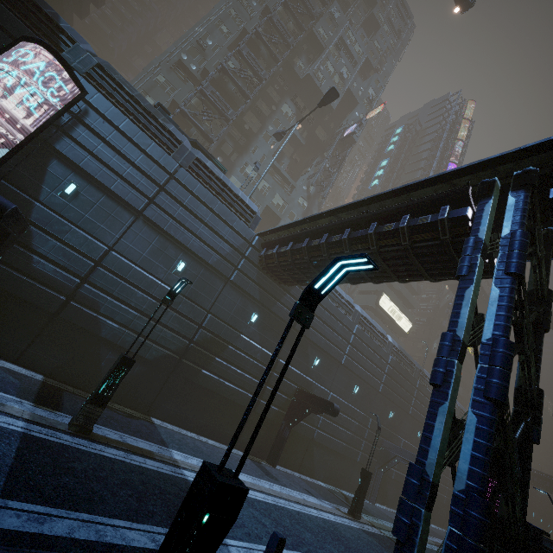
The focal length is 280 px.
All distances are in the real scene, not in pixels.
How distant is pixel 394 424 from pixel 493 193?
25.5 metres

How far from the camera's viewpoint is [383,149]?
70.9m

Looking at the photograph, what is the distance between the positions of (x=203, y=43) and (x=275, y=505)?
42190 mm

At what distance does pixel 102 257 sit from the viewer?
13.2 m

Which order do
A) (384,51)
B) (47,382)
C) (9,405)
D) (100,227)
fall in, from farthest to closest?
(384,51) → (100,227) → (47,382) → (9,405)

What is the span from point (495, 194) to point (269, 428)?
17.5m

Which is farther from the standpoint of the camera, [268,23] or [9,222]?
[268,23]

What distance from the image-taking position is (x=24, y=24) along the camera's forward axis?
12.2 meters

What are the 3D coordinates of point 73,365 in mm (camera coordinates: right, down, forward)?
(-9114, 4023, 12438)

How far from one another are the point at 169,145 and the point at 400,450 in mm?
28918

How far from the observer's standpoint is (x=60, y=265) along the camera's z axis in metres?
12.2

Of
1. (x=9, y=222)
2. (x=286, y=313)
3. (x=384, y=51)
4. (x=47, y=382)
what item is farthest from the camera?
(x=384, y=51)

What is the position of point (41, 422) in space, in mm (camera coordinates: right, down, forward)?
(-6756, 4178, 7934)

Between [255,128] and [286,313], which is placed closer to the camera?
[286,313]

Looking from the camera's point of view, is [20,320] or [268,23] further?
[268,23]

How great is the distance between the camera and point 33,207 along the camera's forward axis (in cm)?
1170

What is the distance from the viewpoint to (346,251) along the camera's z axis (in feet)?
40.0

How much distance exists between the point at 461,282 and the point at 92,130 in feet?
54.0

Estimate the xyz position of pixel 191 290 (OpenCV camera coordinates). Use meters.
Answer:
(-4.84, 0.81, 15.71)

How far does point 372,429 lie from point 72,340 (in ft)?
78.3

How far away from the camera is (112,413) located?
1173 centimetres

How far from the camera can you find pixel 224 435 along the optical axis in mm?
16469

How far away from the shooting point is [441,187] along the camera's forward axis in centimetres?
959
